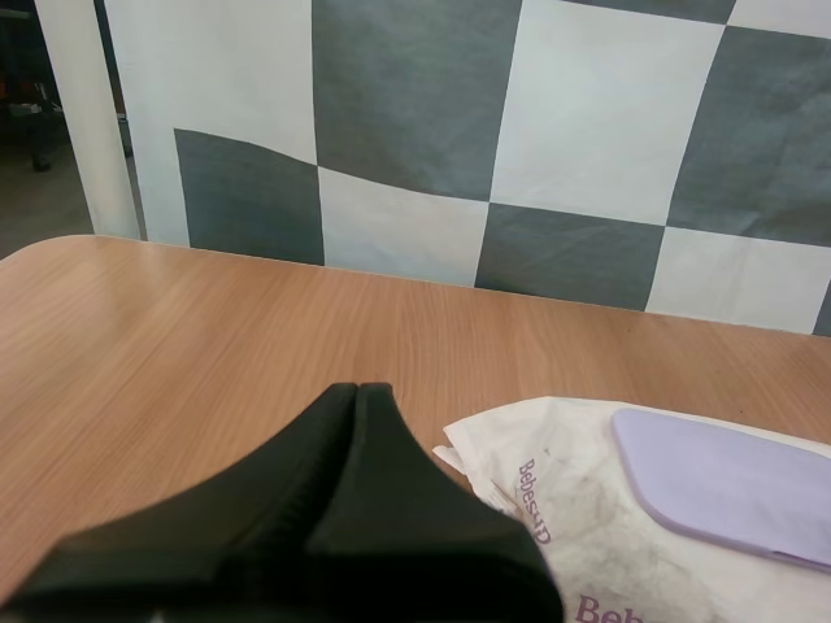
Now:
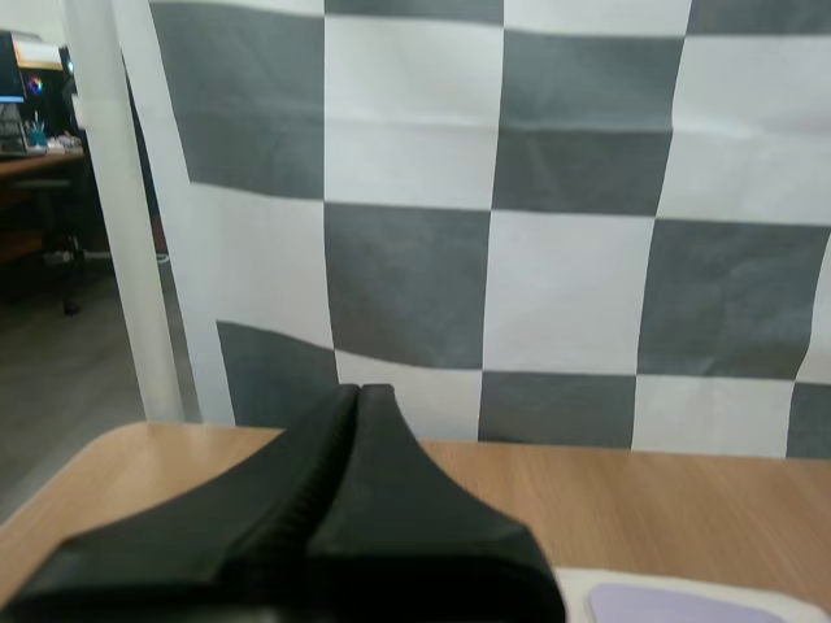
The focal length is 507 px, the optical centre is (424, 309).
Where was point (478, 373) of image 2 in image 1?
[484, 205]
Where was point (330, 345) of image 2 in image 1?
[313, 160]
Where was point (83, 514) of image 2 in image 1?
[7, 314]
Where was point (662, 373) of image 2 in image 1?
[695, 227]
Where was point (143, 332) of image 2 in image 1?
[83, 117]
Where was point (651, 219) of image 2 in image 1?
[720, 26]
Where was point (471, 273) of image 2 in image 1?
[490, 78]
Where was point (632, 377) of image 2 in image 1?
[661, 228]
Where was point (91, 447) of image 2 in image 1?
[24, 251]
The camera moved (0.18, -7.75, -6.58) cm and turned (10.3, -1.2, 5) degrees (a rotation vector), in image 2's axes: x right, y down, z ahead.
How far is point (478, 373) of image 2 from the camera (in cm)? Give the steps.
Match in image 1: (484, 205)
Lens distortion: small
Corrected for the turn = (484, 205) rotated by (-10.3, 1.2, -5) degrees = (488, 292)
Shift in y = 292 - 373 = -81 px
Pixels from centre = 292 - 309 = -17 px
Depth = (focal length * move down - pixels from centre * move ahead) / shift = (507 * (-7.75) - (-17) * (-6.58)) / (-81) = (-3929.25 - 111.86) / (-81) = -4041.11 / (-81) = 49.9 cm
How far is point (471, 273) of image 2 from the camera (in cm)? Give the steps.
Match in image 1: (490, 78)
Lens distortion: small
Corrected for the turn = (490, 78) rotated by (-10.3, 1.2, -5) degrees = (481, 175)
Shift in y = 175 - 273 = -98 px
Pixels from centre = 175 - 309 = -134 px
Depth = (focal length * move down - pixels from centre * move ahead) / shift = (507 * (-7.75) - (-134) * (-6.58)) / (-98) = (-3929.25 - 881.72) / (-98) = -4810.97 / (-98) = 49.1 cm
